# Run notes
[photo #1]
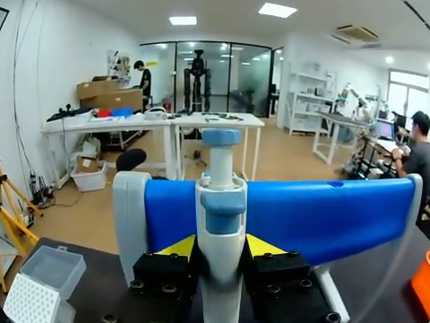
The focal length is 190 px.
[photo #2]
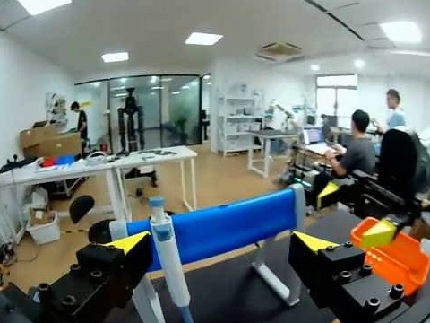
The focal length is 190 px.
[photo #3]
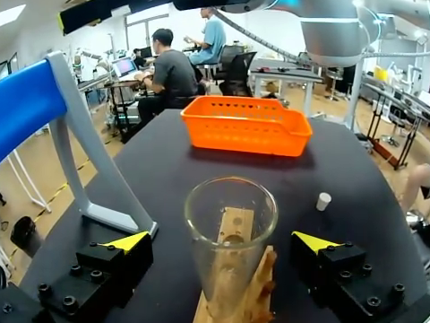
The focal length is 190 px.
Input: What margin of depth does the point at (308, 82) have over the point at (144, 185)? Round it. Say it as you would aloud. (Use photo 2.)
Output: Two hundred sixty-five centimetres
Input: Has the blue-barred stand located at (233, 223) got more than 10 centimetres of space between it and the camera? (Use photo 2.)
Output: Yes
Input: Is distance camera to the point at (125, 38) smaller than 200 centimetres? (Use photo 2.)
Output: No
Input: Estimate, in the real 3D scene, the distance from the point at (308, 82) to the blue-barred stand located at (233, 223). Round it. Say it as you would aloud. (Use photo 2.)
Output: Six hundred eighty centimetres
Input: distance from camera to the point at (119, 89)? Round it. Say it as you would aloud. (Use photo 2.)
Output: Four hundred eighty-seven centimetres
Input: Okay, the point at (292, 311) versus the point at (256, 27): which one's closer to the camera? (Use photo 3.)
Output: The point at (292, 311)
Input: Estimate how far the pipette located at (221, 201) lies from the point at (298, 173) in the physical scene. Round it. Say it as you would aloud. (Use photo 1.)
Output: Two hundred fifty-six centimetres
